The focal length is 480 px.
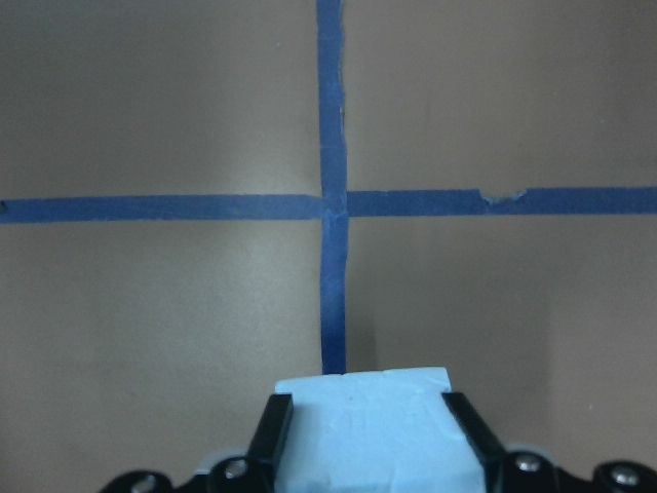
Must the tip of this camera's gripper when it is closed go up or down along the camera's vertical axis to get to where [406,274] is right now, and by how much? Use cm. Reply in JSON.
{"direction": "up", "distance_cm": 4.7}

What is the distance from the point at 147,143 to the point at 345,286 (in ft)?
0.31

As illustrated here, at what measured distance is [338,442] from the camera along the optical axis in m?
0.14

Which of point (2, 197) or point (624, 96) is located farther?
point (2, 197)

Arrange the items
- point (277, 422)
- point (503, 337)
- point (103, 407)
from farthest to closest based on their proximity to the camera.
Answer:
point (103, 407), point (503, 337), point (277, 422)

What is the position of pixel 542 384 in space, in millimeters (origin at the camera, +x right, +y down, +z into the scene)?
(85, 56, 192)

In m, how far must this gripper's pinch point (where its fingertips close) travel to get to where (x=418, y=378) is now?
0.02

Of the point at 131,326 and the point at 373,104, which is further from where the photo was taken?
the point at 131,326

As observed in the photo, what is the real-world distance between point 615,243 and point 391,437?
0.11 meters

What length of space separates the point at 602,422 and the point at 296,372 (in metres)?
0.13

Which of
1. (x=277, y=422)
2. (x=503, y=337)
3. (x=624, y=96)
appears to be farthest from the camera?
(x=503, y=337)

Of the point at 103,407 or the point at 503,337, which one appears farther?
the point at 103,407

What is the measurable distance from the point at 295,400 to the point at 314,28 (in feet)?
0.43

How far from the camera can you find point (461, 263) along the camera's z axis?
18.4 cm

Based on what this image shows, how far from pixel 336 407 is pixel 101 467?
139 mm

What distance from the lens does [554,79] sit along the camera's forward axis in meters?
0.17

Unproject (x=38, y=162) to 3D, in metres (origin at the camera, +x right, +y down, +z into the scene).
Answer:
(-0.118, -0.034, 0.192)

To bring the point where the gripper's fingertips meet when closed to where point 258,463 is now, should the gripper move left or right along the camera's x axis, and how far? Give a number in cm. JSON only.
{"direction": "left", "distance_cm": 2.9}

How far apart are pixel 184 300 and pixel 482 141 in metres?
0.13

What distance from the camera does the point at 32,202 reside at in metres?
0.20

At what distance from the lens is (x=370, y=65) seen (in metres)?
0.17

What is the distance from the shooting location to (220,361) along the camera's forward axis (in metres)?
0.20

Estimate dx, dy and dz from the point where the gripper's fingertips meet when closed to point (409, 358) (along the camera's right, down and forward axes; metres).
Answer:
(0.020, -0.012, 0.035)

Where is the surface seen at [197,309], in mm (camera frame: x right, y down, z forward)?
(-56, 26, 200)

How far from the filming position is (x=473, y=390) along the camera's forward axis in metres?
0.20

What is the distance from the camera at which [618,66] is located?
0.534 ft

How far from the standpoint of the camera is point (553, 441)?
19.7cm
